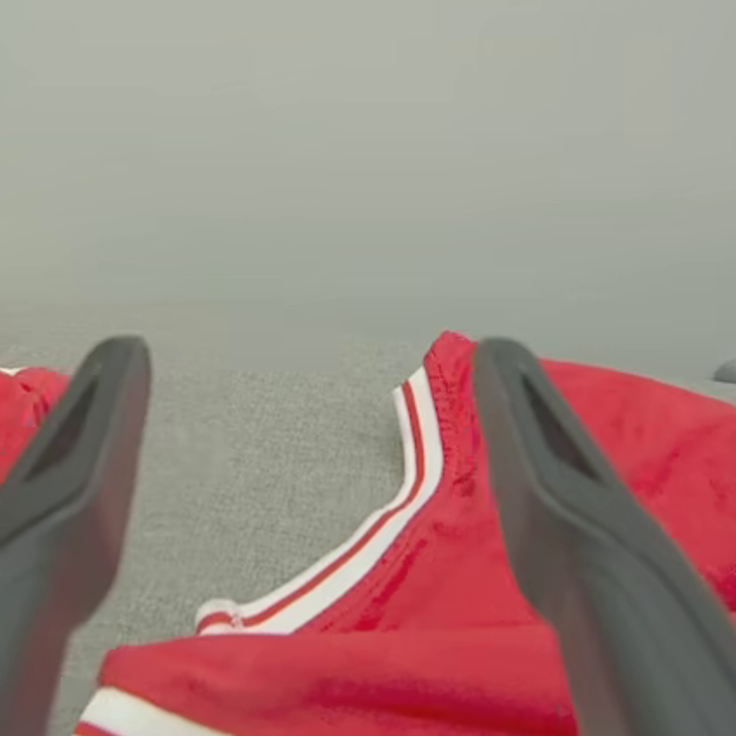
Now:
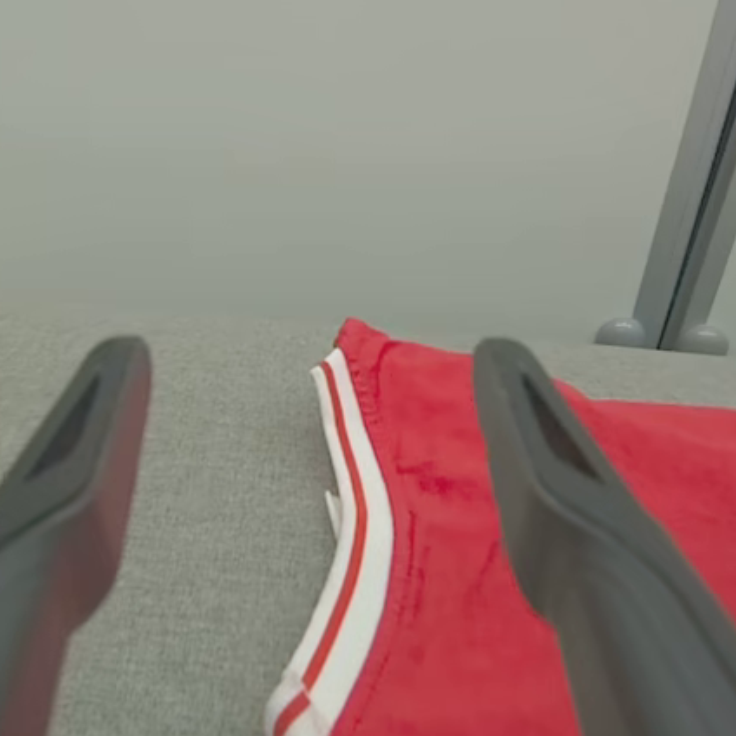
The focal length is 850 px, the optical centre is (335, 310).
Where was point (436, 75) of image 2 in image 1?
[566, 110]
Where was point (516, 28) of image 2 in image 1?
[650, 66]
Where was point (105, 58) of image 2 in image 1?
[246, 84]
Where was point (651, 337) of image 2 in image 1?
out of view
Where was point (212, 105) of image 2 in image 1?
[345, 132]
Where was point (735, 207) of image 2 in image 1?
out of view
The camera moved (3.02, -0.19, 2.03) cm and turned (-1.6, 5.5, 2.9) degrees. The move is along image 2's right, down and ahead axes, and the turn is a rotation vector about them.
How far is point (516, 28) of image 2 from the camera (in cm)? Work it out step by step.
Same point in image 1: (650, 66)
Lens distortion: small
With the camera's turn undone = (650, 66) rotated by (1.6, -5.5, -2.9) degrees = (550, 34)
Parallax in x = 550 - 516 = 34 px
Pixels from centre = 550 - 335 = 215 px
Depth = (focal length * move right - pixels from centre * move ahead) / parallax = (850 * 3.02 - 215 * 2.03) / 34 = (2567 - 436.45) / 34 = 2130.55 / 34 = 62.7 cm
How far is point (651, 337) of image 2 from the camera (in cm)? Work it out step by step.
Same point in image 1: out of view, so can't triangulate
Depth by eye ~ 73.0 cm
